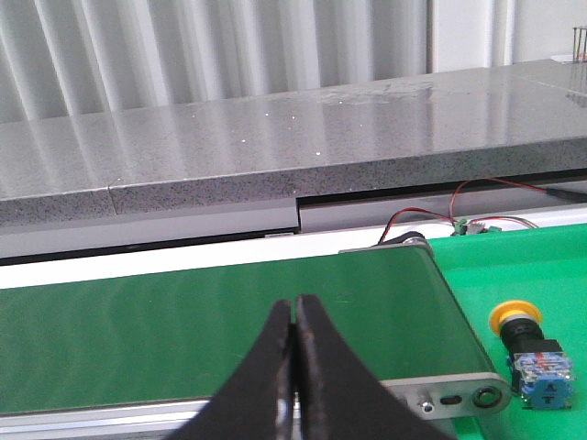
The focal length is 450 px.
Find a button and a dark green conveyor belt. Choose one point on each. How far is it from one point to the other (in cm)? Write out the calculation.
Button: at (535, 353), depth ≈ 31.9 cm
Dark green conveyor belt: at (220, 330), depth ≈ 32.4 cm
Offset across the image ≈ 22.2 cm
Depth offset = 32.4 - 31.9 = 0.5 cm
Total distance = sqrt(offset across the image^2 + depth offset^2) = sqrt(22.2^2 + 0.5^2) = 22.2 cm
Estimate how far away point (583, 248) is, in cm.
45.9
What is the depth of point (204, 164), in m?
0.61
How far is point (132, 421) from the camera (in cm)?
26.8
